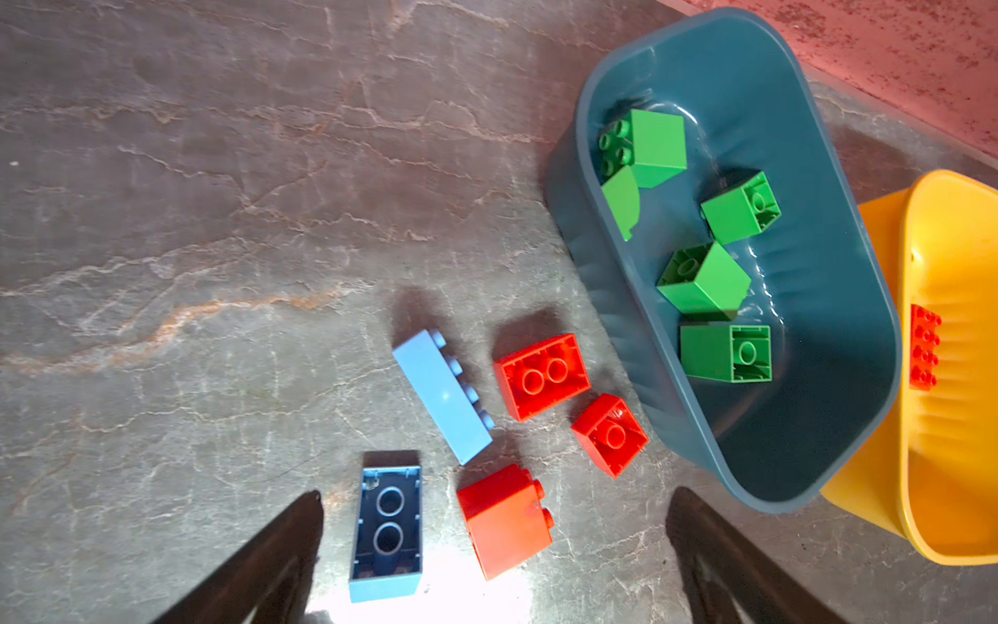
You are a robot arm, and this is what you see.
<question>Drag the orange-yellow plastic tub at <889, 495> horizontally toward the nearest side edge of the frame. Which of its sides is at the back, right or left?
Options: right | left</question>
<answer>left</answer>
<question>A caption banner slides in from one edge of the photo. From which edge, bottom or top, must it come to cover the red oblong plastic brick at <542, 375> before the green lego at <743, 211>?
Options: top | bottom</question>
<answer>bottom</answer>
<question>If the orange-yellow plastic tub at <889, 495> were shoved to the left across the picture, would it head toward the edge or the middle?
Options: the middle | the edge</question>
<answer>the middle</answer>
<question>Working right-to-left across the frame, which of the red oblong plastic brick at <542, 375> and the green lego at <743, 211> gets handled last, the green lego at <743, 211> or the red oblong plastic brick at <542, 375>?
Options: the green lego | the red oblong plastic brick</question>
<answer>the red oblong plastic brick</answer>
